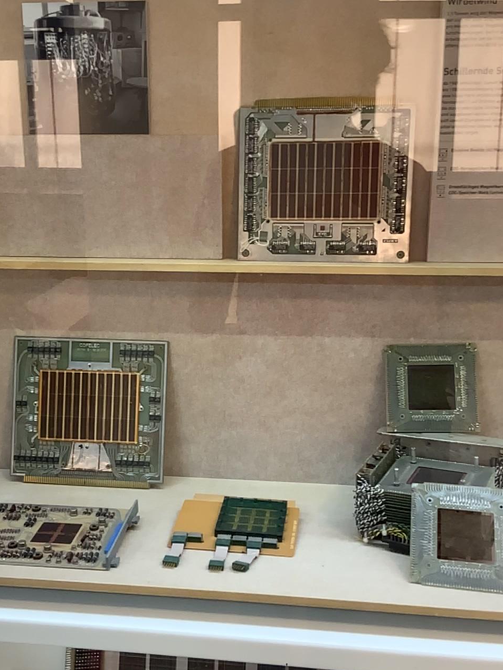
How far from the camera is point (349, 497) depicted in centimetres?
101

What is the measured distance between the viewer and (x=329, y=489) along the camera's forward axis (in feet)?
3.39

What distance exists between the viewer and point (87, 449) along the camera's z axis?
980 millimetres

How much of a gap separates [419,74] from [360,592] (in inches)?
21.7

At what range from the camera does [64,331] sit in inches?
37.4

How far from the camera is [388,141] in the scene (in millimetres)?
938

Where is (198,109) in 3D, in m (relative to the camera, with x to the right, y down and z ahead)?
(-0.06, -0.27, 1.03)

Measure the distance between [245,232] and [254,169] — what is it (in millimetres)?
70

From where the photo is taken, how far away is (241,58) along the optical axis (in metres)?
1.02

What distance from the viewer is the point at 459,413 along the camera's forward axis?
956mm

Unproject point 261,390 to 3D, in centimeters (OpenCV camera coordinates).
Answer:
(1, 7, 103)

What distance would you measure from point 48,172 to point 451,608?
2.18 ft

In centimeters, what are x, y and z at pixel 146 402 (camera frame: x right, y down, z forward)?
(-13, 8, 101)

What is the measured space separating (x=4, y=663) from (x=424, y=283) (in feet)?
2.75

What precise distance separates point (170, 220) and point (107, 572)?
0.42 metres

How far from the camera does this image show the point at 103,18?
1.00 meters

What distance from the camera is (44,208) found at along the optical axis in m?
1.05

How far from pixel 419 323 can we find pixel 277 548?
295mm
